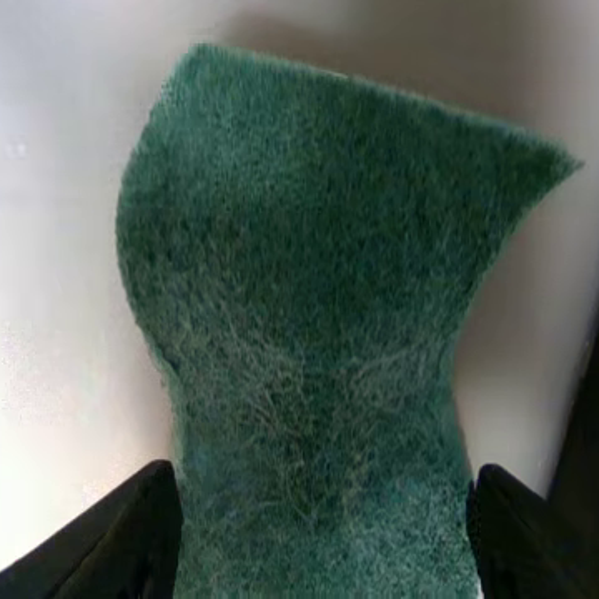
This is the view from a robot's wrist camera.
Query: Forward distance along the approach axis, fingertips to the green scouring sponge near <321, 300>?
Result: 0.006 metres
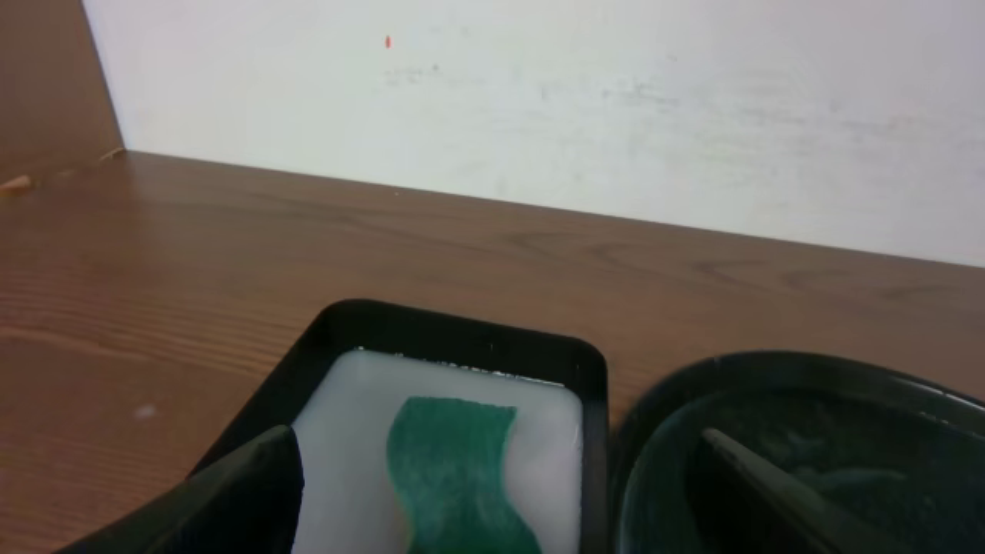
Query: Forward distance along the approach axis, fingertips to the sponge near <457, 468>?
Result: 0.108 metres
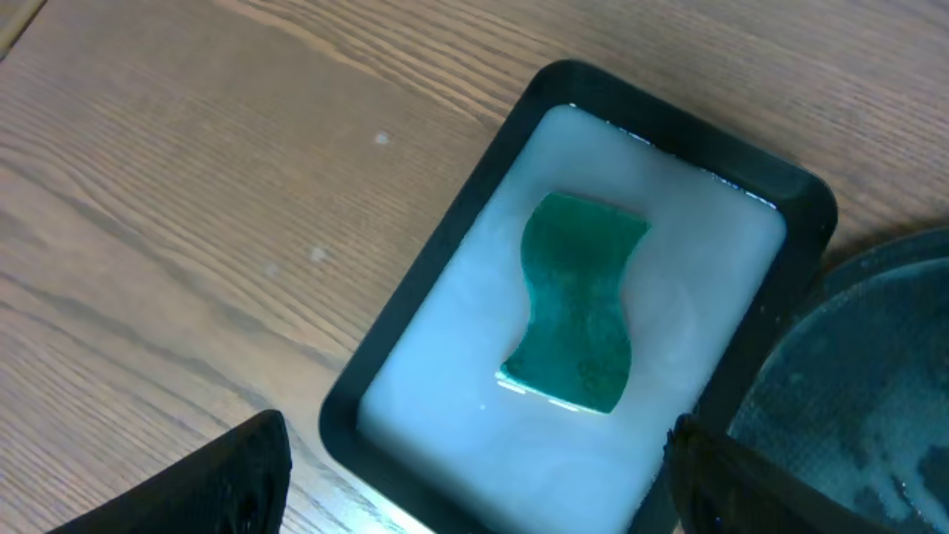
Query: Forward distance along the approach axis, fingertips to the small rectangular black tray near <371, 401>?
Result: 0.157 metres
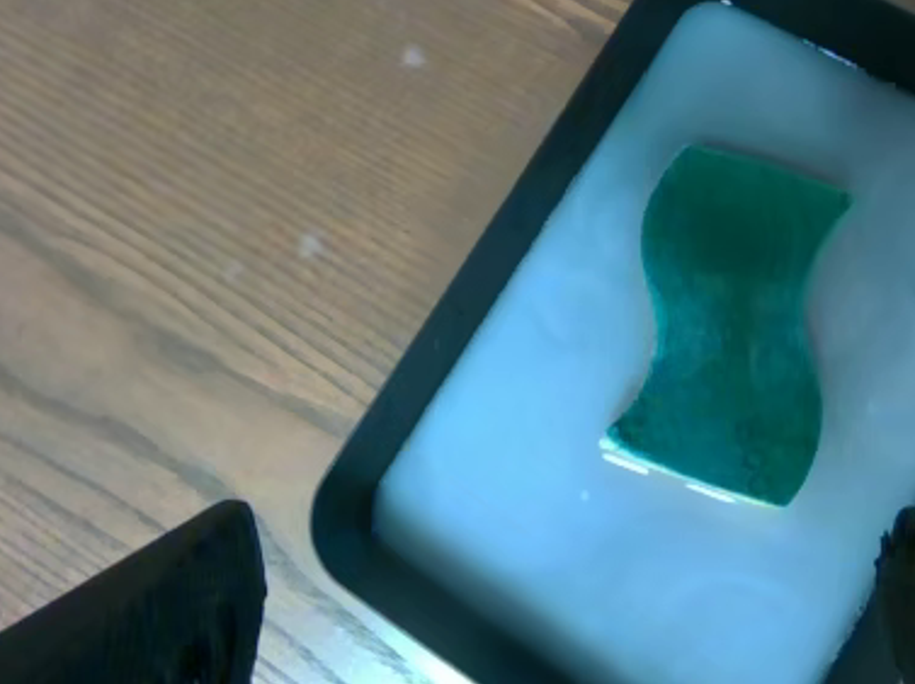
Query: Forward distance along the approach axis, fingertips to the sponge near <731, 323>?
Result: 0.163 metres
